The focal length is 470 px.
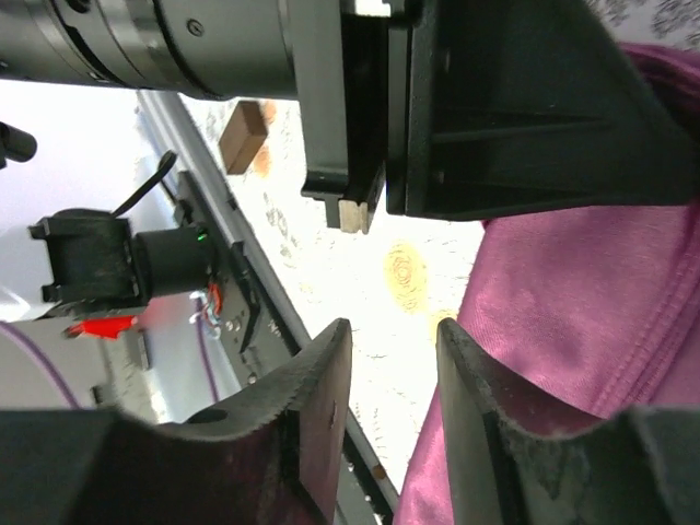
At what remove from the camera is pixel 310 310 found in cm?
34.2

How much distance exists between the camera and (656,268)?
0.464 feet

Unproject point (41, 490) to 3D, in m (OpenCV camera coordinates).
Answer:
(-0.020, 0.015, 0.033)

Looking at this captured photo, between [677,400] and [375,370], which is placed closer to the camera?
[677,400]

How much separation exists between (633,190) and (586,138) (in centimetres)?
2.2

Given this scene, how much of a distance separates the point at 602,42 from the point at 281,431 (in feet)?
0.332

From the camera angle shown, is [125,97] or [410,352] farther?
[125,97]

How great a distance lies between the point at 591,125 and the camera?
110 millimetres

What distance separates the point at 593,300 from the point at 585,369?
0.027 m

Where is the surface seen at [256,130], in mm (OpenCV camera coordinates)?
(-67, -97, 355)

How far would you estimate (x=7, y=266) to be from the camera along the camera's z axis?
35.2cm

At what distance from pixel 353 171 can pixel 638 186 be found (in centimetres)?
7.6

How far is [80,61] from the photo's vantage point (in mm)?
123

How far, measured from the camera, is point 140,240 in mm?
436

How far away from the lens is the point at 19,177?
65.3 centimetres

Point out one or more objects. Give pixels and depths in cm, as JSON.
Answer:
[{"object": "napkin", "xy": [693, 284], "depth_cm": 13.2}]

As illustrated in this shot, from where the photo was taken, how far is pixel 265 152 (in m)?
0.364

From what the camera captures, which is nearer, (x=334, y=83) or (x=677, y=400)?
(x=334, y=83)
